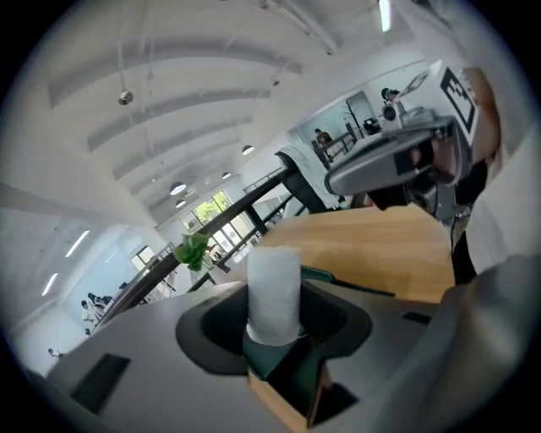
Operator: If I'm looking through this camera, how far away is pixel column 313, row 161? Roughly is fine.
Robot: 78 centimeters.
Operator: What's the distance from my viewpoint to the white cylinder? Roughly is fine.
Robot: 8 centimeters.
